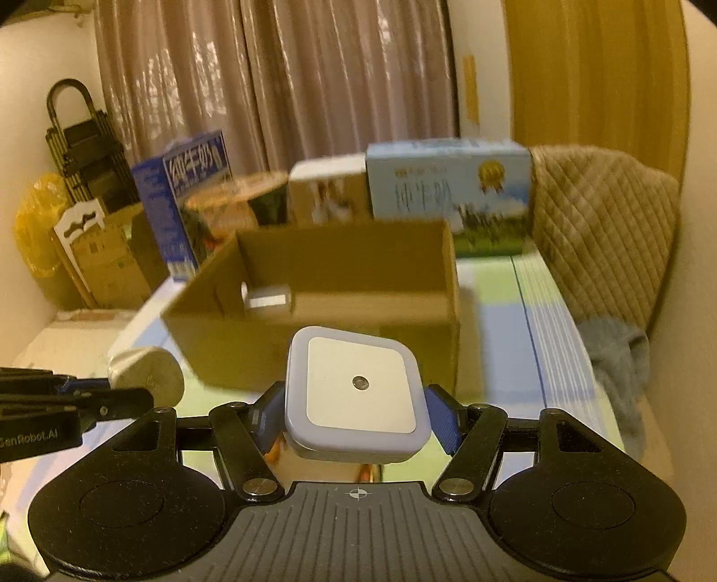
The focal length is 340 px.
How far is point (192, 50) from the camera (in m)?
1.092
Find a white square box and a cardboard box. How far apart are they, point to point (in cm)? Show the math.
White square box: pixel (386, 427), depth ≈ 11.2 cm
Cardboard box: pixel (471, 182), depth ≈ 48.4 cm
Gap in the image plane ≈ 29.6 cm
Depth gap = 48.4 - 11.2 = 37.2 cm
Straight-line distance = √(gap in the image plane² + depth gap²) = √(29.6² + 37.2²) = 47.5 cm
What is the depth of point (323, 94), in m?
1.265
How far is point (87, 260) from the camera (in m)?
1.054
